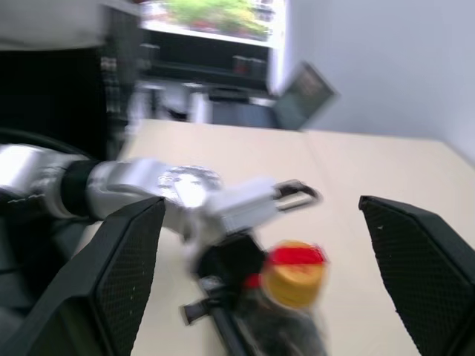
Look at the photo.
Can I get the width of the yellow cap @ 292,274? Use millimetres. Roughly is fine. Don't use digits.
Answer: twenty-nine millimetres
